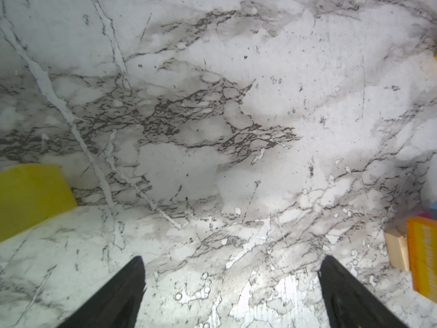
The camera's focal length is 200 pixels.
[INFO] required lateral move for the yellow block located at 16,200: left
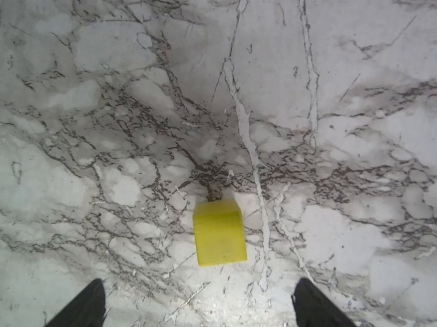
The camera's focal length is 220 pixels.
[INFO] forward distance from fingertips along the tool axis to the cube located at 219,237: 1.5 in
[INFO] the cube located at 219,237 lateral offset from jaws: right by 0.6 in
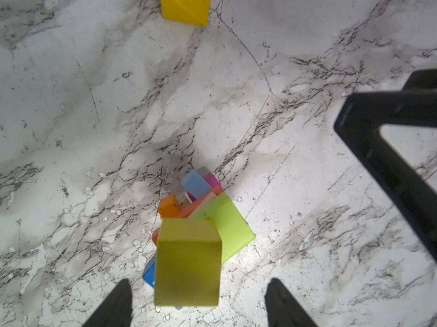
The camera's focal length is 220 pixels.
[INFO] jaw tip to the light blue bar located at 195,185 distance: 3.4 in
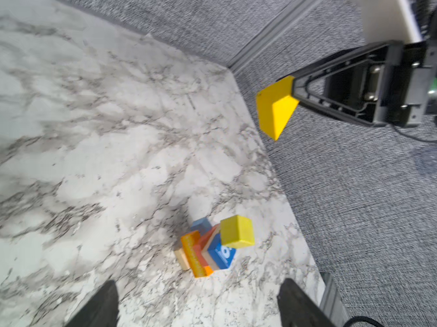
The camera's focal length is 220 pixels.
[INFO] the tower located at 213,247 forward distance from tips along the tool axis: 5.4 in
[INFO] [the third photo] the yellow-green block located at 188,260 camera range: 3.7 in
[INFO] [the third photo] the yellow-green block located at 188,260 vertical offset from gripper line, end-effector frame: up by 0.5 in
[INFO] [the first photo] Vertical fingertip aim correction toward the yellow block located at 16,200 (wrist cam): up
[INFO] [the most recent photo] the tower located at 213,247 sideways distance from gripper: right by 0.9 in
